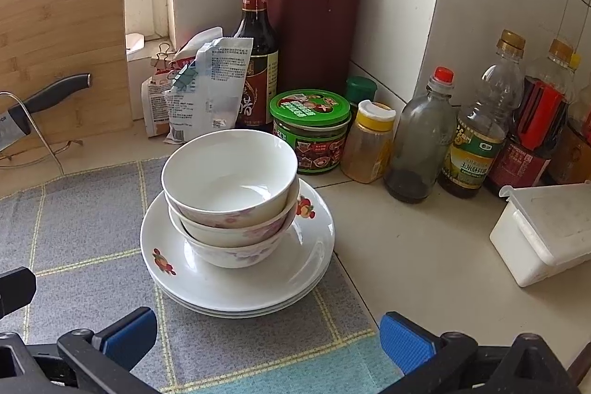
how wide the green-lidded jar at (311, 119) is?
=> Around 3.6 inches.
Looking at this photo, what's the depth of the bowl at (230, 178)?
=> Around 12.3 inches.
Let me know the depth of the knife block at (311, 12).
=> Around 15.7 inches.
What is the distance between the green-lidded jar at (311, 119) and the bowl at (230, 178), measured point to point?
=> Around 5.7 inches.
